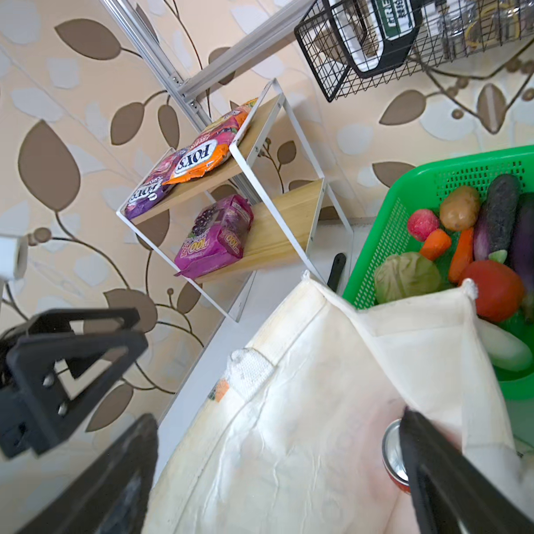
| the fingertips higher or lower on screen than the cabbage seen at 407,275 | lower |
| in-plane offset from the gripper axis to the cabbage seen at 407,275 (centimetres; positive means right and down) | [18.7, 12.5] |
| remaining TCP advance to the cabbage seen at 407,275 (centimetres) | 31.3 |
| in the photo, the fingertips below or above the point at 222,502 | above |
